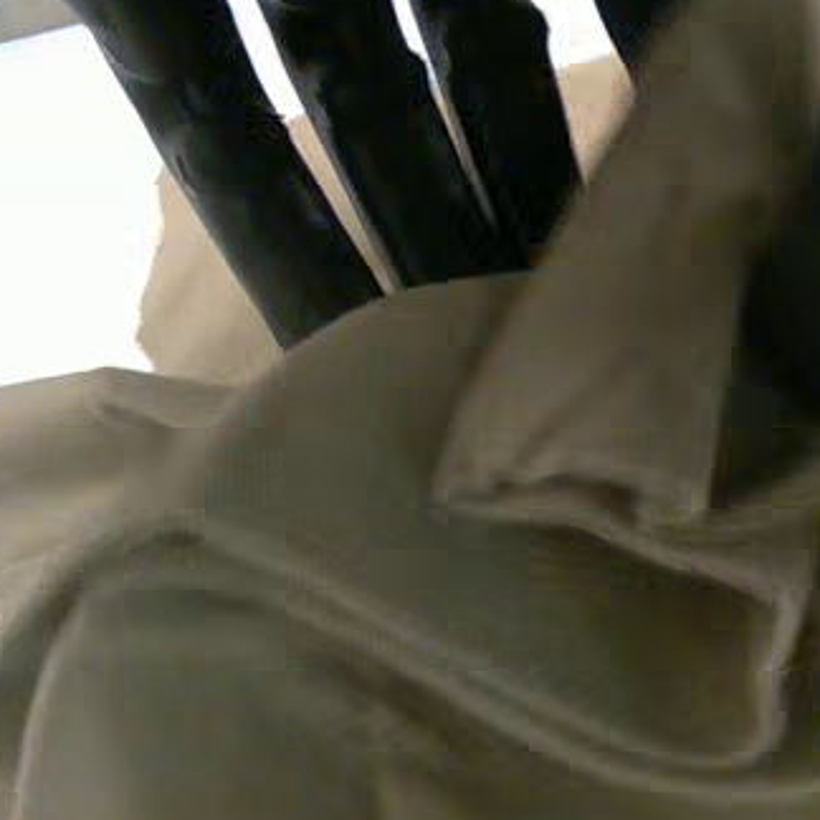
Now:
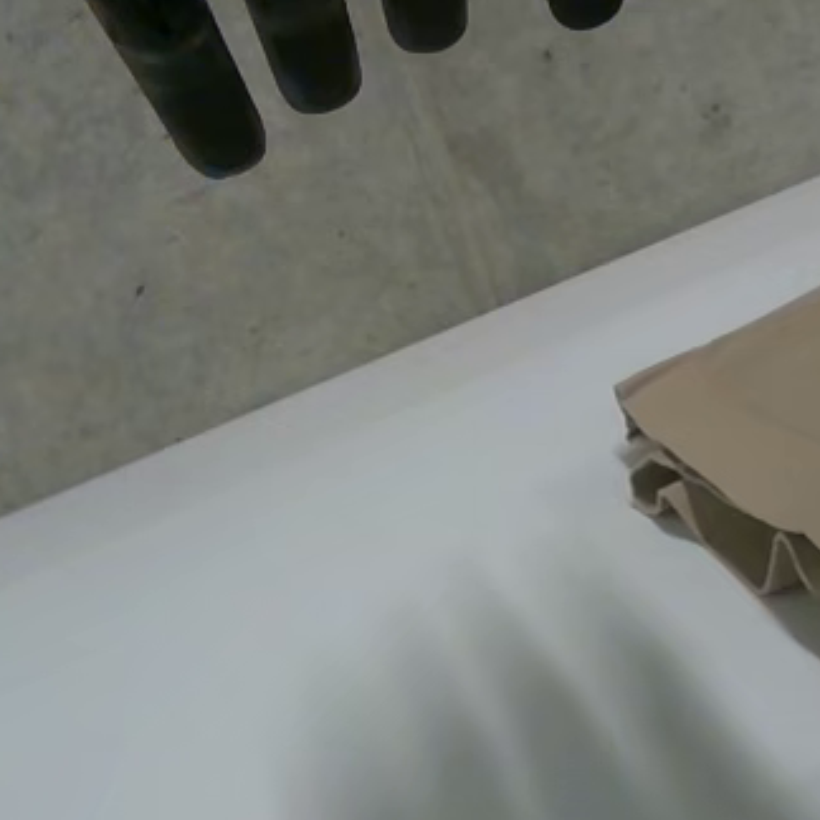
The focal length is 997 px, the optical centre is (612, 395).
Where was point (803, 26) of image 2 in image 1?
out of view
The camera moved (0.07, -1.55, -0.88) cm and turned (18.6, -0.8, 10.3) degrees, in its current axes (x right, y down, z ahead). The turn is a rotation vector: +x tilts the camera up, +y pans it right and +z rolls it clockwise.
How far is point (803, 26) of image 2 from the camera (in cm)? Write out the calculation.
In image 1: out of view, so can't triangulate
Estimated depth ~ 76.1 cm
